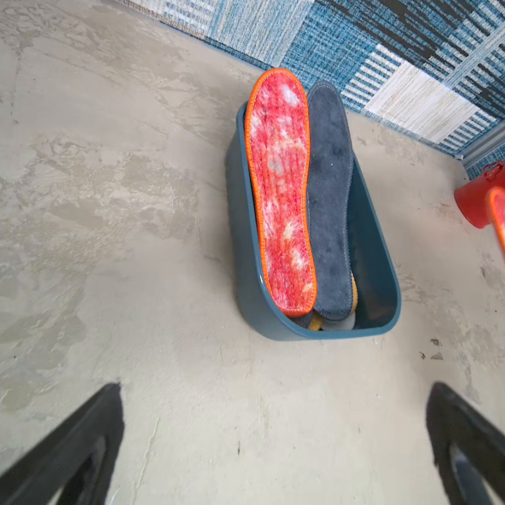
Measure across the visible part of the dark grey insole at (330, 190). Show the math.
Physical size ≈ 25.5 cm
Edge pixels: (329, 319), (331, 84)
Apparent size = sqrt((331 - 329)^2 + (319 - 84)^2) = 235 px
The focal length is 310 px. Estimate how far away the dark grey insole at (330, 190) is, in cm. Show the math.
Depth = focal length * physical size / apparent size = 310 * 25.5 / 235 = 33.6 cm
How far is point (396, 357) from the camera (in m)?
0.354
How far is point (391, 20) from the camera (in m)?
0.500
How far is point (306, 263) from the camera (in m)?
0.295
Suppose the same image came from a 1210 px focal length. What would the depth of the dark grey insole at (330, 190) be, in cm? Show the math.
Depth = focal length * physical size / apparent size = 1210 * 25.5 / 235 = 131.3 cm
